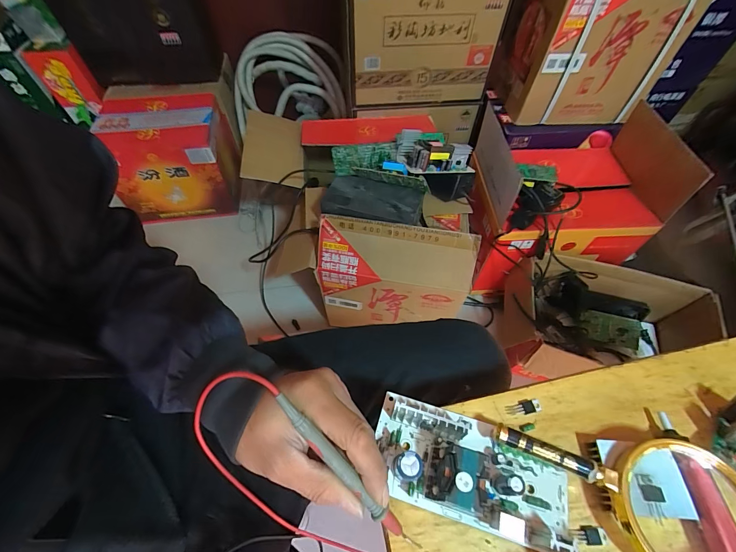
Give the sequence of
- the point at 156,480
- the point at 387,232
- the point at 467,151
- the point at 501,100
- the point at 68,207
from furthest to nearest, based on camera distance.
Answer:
the point at 501,100 → the point at 467,151 → the point at 387,232 → the point at 156,480 → the point at 68,207

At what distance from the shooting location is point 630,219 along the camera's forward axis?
0.78 m

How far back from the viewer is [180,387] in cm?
26.6

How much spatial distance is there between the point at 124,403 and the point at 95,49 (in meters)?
1.11

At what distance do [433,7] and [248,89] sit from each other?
0.65 m

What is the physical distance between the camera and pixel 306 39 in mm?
1089

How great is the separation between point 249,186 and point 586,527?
3.838 ft

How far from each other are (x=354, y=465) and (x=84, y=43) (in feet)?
4.24

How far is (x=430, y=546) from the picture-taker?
0.23 metres

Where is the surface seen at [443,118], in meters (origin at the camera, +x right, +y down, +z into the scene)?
(0.225, -0.472, 1.002)

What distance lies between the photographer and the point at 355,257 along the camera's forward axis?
0.67 m

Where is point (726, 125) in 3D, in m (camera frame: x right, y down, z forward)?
(1.209, -0.505, 1.129)

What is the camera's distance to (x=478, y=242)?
2.006 feet

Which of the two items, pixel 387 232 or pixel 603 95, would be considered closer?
pixel 387 232

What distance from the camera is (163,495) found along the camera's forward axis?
0.29 m

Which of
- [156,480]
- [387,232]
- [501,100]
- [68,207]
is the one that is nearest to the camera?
[68,207]

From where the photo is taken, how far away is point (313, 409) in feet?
0.74

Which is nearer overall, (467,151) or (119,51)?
(467,151)

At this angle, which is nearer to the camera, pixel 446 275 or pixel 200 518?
pixel 200 518

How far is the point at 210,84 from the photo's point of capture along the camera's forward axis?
3.370 ft

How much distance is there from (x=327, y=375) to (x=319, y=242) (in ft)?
1.48

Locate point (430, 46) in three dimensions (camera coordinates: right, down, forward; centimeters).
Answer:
(15.7, -57.5, 84.0)

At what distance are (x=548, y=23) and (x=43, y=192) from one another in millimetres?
925
